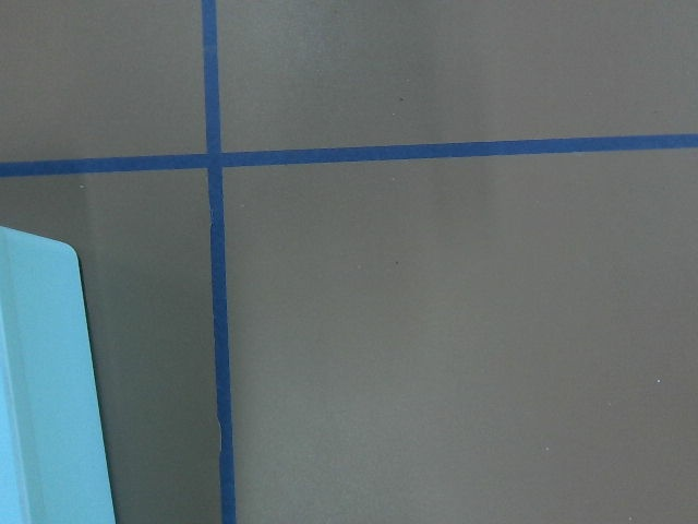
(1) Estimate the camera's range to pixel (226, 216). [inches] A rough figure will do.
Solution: It's 14 in away.
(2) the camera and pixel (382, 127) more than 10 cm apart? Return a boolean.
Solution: true
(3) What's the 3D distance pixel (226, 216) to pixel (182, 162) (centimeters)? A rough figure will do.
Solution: Straight line: 5 cm.
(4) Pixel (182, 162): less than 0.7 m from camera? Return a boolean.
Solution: true
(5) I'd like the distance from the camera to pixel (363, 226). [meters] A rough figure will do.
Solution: I'd estimate 0.36 m.
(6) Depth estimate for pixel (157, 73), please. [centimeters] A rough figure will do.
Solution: 35 cm, roughly.
